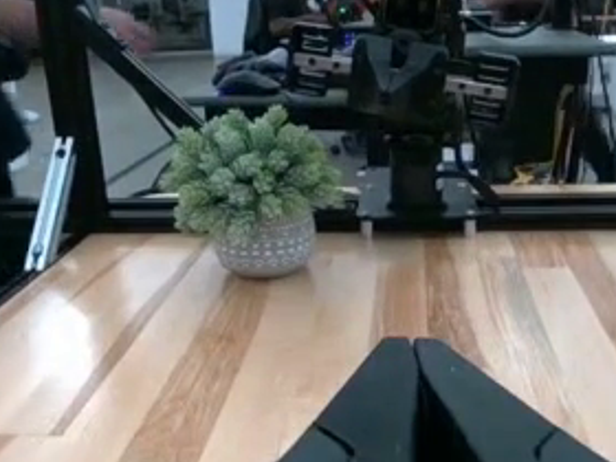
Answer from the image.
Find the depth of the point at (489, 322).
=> 54.5 centimetres
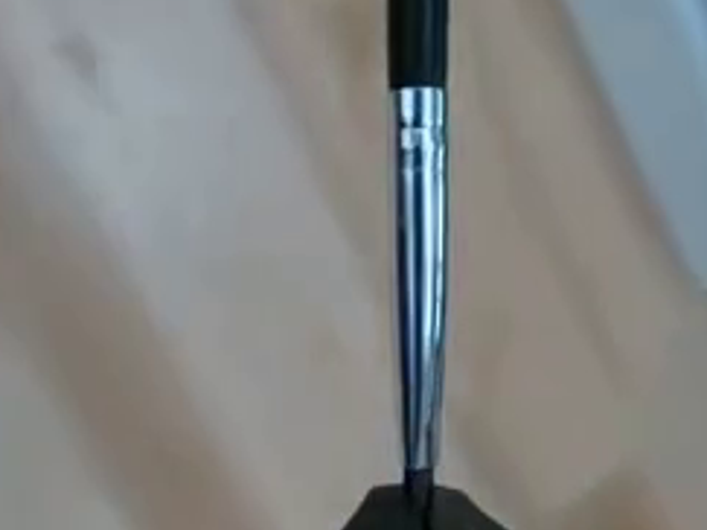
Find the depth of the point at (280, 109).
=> 31.7 centimetres
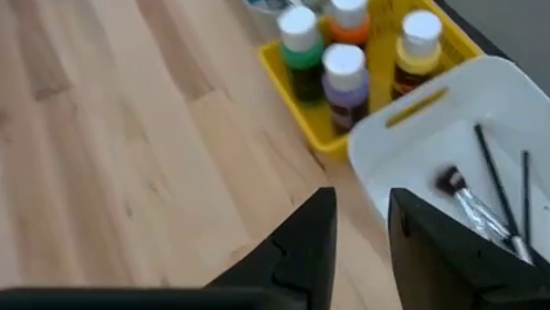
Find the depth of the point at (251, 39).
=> 43.3 centimetres
